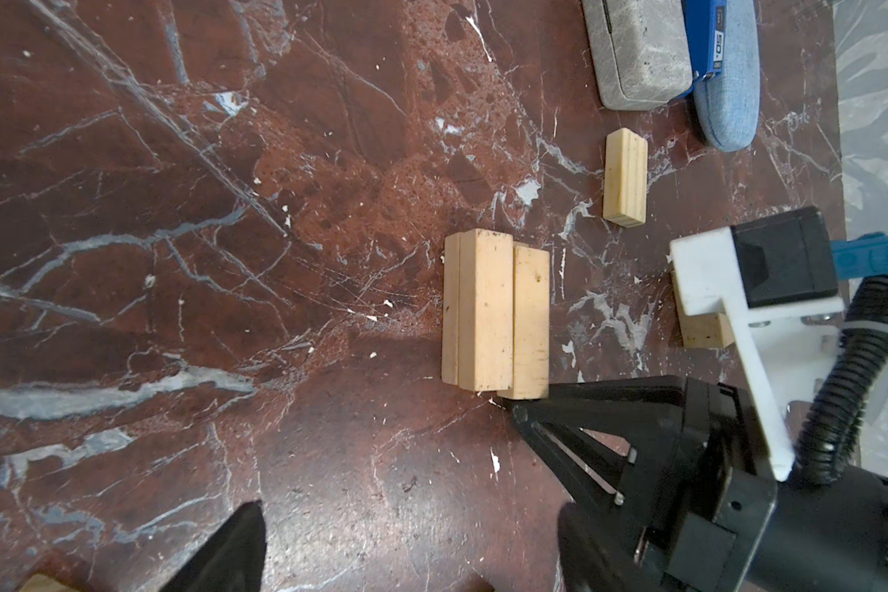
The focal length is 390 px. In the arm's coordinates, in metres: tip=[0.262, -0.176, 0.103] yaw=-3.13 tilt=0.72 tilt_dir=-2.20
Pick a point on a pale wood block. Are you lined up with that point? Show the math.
Pale wood block: at (530, 260)
Going straight down, the gripper lands at: (314, 444)
Error right in the picture ≈ 0.105 m
Error up in the picture ≈ 0.085 m
Picture right, in the arm's axes = (cos(yaw), sin(yaw)) = (cos(-3.13), sin(-3.13)) = (-1.000, -0.012)
Picture up, in the arm's axes = (-sin(yaw), cos(yaw)) = (0.012, -1.000)
Move = error right * picture right + error up * picture up = 0.105 * (-1.000, -0.012) + 0.085 * (0.012, -1.000) = (-0.104, -0.086) m
Target = tip + move = (0.262, -0.176) + (-0.104, -0.086) = (0.158, -0.262) m
Length of the move = sqrt((-0.104)^2 + (-0.086)^2) = 0.135 m
Lined up (within 0.02 m)? 0.135 >= 0.02, so no
